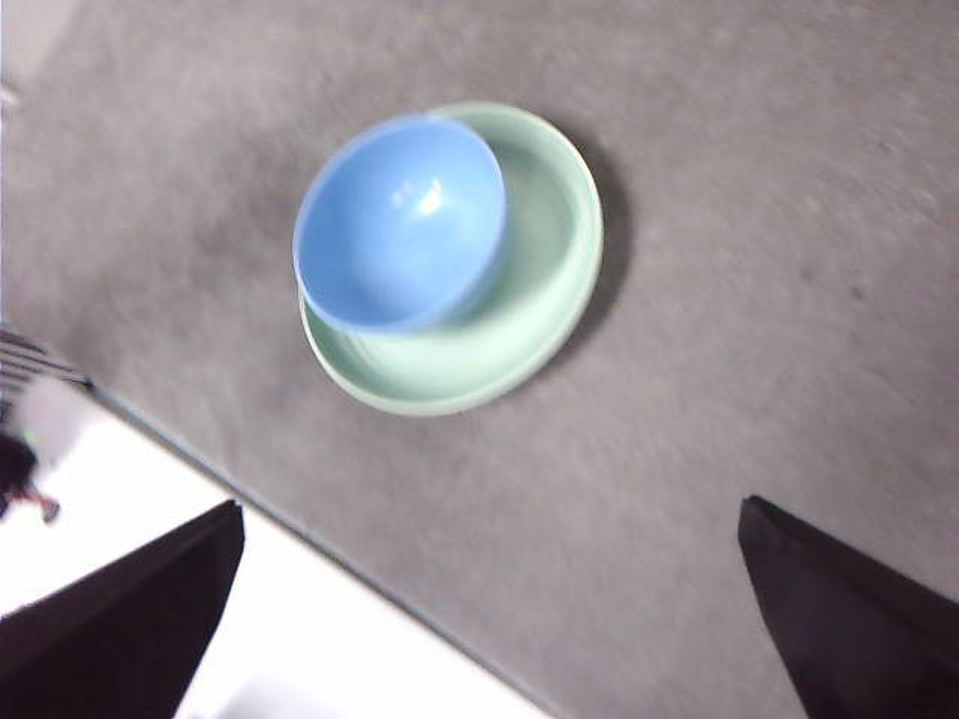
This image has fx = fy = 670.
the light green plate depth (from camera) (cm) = 39.4
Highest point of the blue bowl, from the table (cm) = 5.8
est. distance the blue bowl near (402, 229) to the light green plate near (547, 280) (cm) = 10.5
